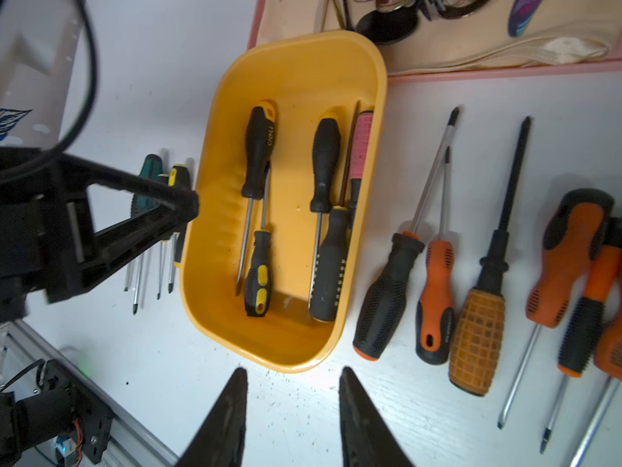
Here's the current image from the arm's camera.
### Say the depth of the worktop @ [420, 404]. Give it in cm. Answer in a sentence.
Seen from the camera, the worktop @ [420, 404] lies at a depth of 21.5 centimetres.

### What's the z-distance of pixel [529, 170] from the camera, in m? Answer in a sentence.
The z-distance from the camera to pixel [529, 170] is 0.203 metres.

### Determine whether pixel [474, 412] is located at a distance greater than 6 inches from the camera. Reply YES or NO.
YES.

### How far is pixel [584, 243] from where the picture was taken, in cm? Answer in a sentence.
The depth of pixel [584, 243] is 17.1 centimetres.

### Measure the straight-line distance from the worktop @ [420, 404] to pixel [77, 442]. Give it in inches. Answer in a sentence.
Between the worktop @ [420, 404] and pixel [77, 442], the distance is 18.7 inches.

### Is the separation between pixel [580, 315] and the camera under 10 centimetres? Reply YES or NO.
NO.

